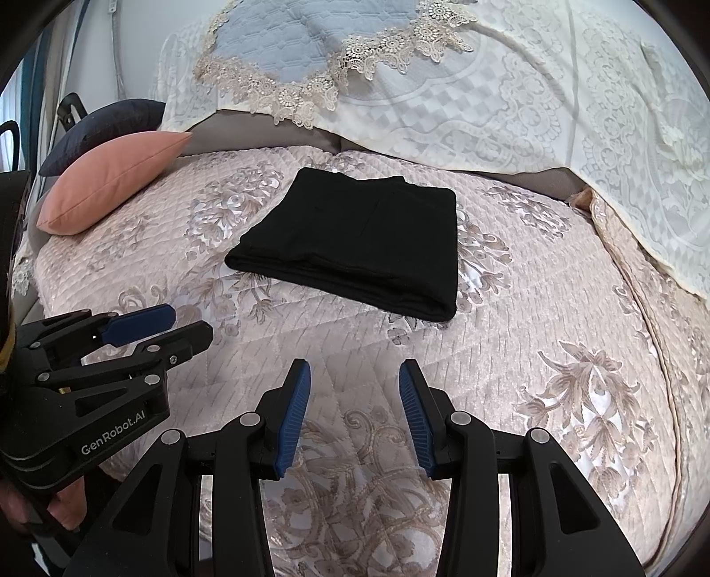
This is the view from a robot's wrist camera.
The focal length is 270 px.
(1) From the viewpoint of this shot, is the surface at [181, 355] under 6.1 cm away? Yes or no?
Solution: No
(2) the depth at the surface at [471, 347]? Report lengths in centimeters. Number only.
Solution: 18.9
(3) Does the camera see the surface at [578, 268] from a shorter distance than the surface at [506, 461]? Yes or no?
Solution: No
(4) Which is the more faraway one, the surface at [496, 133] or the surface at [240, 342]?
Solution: surface at [496, 133]
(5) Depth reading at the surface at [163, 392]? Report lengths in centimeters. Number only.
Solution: 8.0
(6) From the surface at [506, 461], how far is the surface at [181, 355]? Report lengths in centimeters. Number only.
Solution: 14.9
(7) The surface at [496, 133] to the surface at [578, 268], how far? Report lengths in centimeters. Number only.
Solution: 27.9
